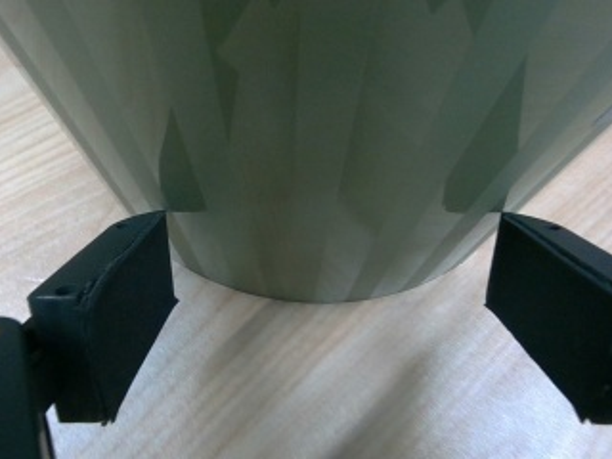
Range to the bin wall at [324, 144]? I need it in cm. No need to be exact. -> 7 cm
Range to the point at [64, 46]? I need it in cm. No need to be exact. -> 6 cm
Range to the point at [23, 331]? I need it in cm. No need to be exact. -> 6 cm
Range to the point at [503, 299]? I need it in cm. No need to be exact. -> 9 cm
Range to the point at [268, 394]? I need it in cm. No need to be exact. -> 11 cm
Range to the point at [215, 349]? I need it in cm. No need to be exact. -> 12 cm
